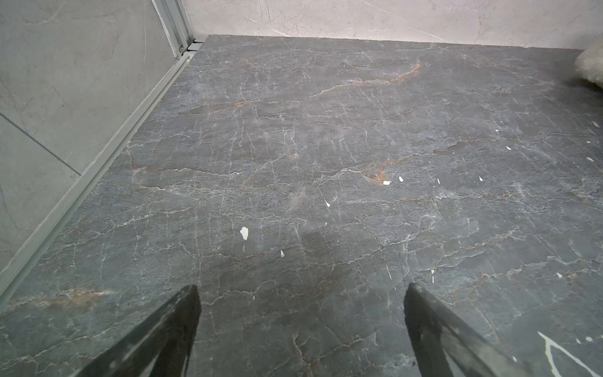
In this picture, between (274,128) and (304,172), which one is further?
(274,128)

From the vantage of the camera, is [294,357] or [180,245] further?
[180,245]

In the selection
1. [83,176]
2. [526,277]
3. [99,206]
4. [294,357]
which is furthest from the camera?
[83,176]

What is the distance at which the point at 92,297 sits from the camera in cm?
14.5

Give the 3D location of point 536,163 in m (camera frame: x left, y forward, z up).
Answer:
(-0.228, 0.204, 0.015)

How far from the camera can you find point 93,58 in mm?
261

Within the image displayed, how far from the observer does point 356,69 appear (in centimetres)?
30.1

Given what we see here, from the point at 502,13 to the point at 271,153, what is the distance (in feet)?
1.410

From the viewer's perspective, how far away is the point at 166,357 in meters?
0.079

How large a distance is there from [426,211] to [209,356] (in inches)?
7.24

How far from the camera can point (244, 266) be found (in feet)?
0.506

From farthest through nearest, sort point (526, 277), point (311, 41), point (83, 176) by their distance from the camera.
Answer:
1. point (311, 41)
2. point (83, 176)
3. point (526, 277)

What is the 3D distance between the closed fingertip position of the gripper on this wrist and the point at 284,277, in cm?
5.7

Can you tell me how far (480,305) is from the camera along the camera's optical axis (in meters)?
0.139

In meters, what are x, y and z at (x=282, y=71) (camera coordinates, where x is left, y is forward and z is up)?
(0.027, 0.300, 0.144)

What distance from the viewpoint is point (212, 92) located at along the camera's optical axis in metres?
0.274

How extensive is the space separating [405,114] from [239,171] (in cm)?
19.5

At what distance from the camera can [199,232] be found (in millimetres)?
169

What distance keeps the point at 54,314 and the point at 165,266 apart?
69 mm

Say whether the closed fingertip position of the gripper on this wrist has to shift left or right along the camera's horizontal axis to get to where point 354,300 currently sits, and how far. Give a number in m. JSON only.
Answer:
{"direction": "right", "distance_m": 0.036}

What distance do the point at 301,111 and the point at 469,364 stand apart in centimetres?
23.2

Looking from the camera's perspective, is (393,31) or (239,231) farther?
(393,31)

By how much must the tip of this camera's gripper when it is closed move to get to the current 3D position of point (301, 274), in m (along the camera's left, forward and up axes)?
(0.000, 0.055, -0.013)

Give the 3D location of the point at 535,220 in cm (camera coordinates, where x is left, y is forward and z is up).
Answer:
(-19.1, 17.1, -3.1)

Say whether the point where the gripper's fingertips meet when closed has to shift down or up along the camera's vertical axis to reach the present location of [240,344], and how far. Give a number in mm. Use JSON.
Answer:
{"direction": "down", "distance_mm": 44}

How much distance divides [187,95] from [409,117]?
0.904 feet

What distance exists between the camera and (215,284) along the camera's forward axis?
14.8 cm
